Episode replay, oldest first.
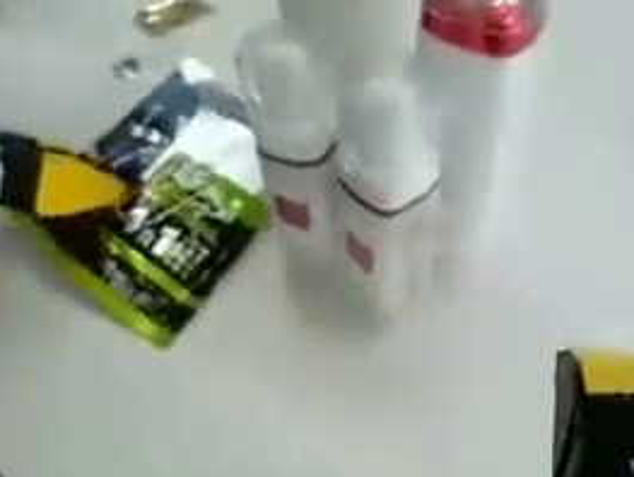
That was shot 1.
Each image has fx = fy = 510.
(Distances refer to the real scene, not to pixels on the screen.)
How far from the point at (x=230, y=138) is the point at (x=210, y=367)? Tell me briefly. 0.143 m
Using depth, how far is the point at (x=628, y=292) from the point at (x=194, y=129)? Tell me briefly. Just about 0.267 m.
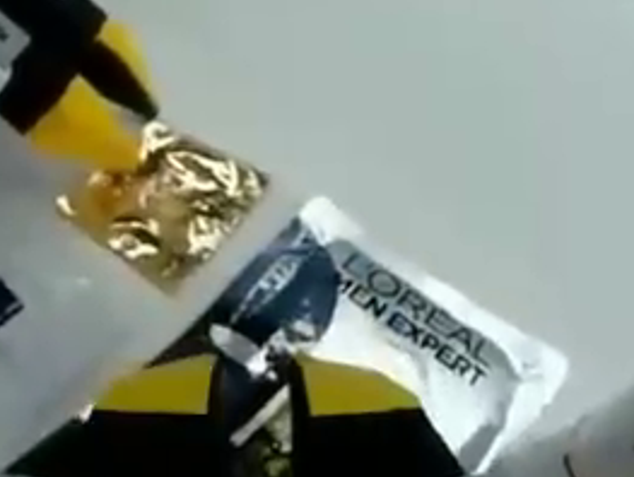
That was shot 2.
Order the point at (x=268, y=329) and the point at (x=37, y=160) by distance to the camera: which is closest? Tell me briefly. Looks like the point at (x=268, y=329).
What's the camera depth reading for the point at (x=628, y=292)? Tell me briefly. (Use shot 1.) 0.217 m from the camera.
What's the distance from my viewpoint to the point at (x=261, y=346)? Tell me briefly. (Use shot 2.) Roughly 0.165 m from the viewpoint.
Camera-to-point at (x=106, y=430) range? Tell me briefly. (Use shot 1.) 0.204 m, roughly.
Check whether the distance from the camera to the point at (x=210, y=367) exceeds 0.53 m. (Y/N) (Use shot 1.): N
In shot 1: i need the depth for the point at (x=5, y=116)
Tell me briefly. It's about 0.362 m away.
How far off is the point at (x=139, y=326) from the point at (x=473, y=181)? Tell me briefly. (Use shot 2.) Close to 0.152 m.
